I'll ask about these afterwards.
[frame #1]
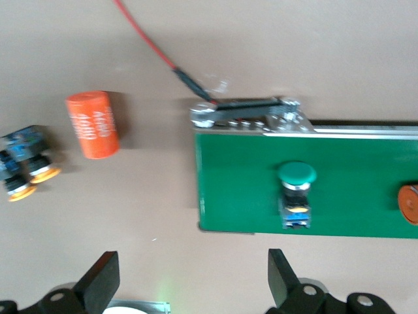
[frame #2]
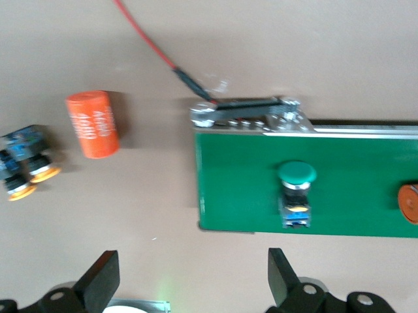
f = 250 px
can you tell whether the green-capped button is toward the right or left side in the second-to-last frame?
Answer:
right
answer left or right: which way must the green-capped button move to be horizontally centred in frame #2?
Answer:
left
